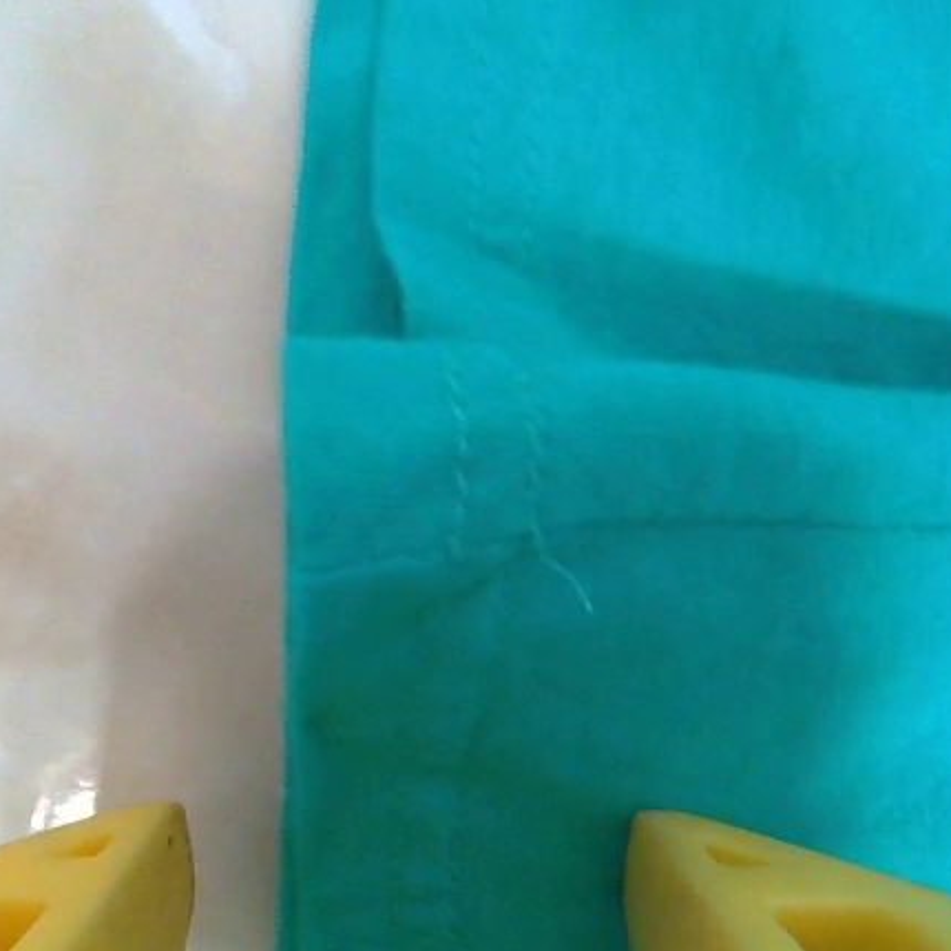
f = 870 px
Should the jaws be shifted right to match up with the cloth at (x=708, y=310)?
Yep.
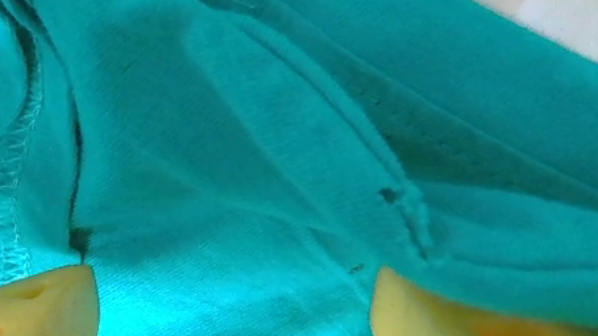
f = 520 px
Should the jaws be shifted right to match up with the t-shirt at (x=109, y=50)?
Nope.
